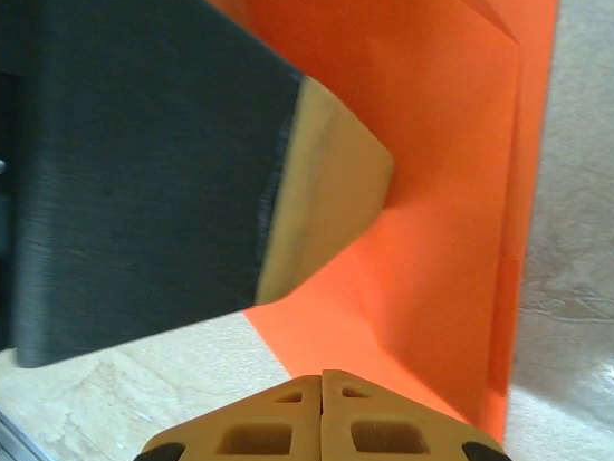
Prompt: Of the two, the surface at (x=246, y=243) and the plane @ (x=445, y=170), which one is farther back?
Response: the plane @ (x=445, y=170)

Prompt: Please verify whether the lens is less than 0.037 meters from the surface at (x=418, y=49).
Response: No

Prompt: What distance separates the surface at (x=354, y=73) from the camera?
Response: Roughly 9.6 centimeters.

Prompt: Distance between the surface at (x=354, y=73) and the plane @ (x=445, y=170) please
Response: Just about 2.9 centimeters.

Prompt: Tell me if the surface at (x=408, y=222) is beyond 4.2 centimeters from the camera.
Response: Yes

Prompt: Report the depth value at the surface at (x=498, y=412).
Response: It's roughly 9.9 centimeters from the lens.

